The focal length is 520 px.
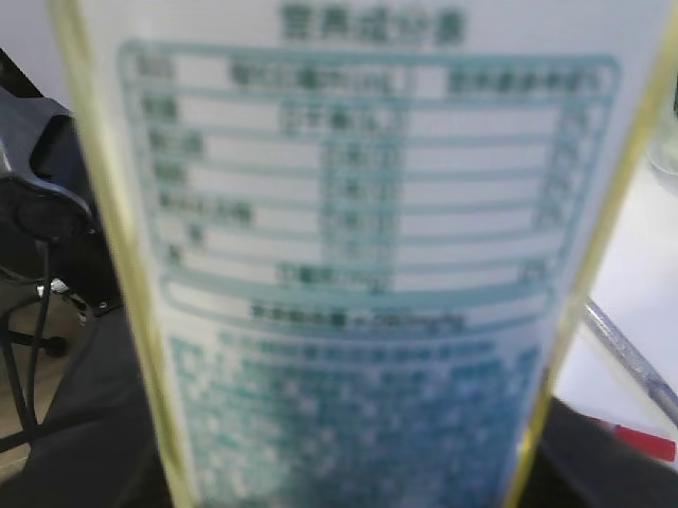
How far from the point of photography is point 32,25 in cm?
106.6

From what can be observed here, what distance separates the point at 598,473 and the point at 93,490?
62 mm

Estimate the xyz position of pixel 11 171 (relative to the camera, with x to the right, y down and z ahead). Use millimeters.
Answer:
(-244, -46, 388)

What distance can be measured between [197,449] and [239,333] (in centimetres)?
2.1

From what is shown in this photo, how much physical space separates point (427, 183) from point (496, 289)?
0.042 ft

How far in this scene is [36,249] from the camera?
1.445ft

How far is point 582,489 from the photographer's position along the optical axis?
6.2 cm

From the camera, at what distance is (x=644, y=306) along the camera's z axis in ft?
1.279

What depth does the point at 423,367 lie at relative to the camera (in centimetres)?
5.0

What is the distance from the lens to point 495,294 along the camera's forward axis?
46 millimetres

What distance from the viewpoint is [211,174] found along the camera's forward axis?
0.040 meters

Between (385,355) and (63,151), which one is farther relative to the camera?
(63,151)

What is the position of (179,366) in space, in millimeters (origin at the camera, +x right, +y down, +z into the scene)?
(-17, 14, 54)

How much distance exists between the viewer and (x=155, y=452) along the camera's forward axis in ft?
0.236

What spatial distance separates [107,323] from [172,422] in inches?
19.81

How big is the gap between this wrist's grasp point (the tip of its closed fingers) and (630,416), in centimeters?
31.0

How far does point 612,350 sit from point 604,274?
69 millimetres

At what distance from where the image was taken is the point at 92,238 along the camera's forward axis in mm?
452

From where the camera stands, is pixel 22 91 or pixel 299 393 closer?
pixel 299 393

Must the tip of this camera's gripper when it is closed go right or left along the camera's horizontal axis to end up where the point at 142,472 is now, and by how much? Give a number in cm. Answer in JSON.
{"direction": "left", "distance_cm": 2.5}

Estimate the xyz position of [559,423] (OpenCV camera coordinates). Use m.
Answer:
(0.033, 0.029, 0.079)

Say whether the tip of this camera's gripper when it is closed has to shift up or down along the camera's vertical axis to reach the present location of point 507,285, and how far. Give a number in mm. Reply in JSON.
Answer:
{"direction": "up", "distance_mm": 21}

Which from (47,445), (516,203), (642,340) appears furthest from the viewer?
(47,445)

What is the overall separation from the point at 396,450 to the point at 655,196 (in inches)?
18.67

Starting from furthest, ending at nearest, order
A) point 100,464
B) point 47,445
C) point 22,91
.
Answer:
point 22,91 → point 47,445 → point 100,464

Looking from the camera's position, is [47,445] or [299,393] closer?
[299,393]

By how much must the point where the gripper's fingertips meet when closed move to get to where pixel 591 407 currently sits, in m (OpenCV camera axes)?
(0.171, 0.093, 0.235)
